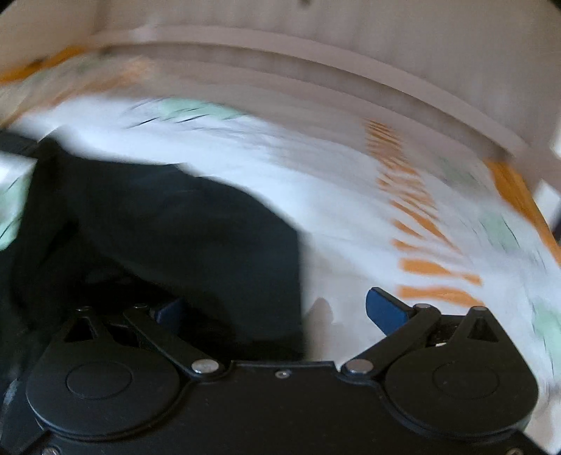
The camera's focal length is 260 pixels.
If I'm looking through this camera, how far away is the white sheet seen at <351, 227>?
I'd estimate 24.3 cm.
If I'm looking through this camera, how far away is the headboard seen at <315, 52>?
I'd estimate 64.5 cm.
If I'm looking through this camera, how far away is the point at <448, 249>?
I'd estimate 25.2 cm.
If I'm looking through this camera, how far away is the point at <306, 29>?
I'd estimate 63.3 cm.
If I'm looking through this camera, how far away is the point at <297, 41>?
I'd estimate 63.4 cm.
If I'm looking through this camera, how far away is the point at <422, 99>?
I'd estimate 63.5 cm.
